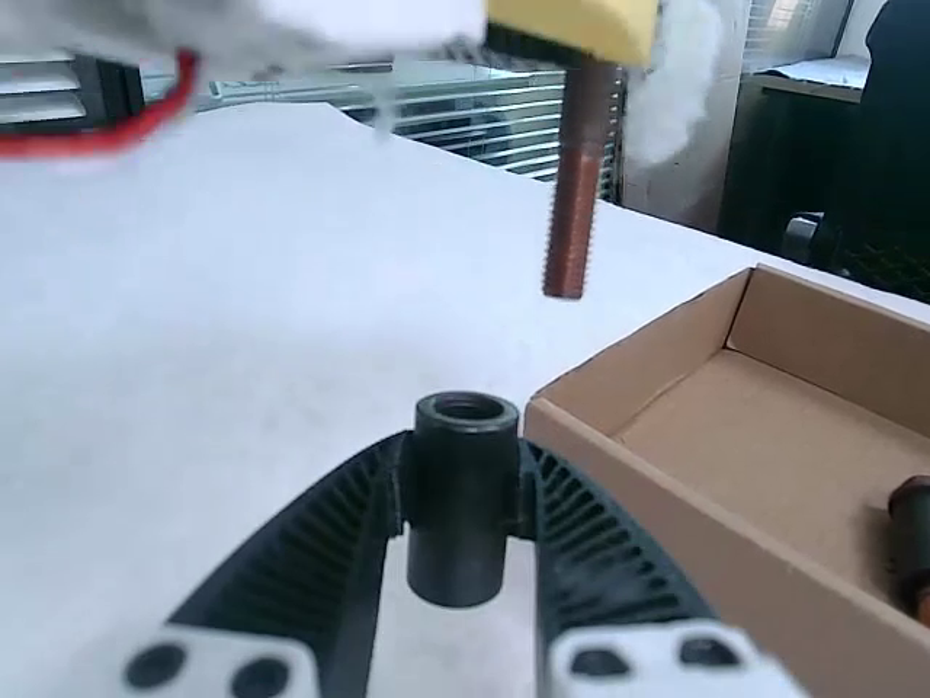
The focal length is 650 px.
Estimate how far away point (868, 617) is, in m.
0.130
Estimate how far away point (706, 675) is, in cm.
7.2
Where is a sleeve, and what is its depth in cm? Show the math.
Location: (465, 502)
Endpoints: (460, 391), (460, 607)
Span in pixels = 607 - 391 = 216 px
Physical span ~ 4.0 cm
Distance from the camera = focal length * physical span / span in pixels = 650 * 4.0 / 216 = 12.0 cm
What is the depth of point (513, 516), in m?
0.121
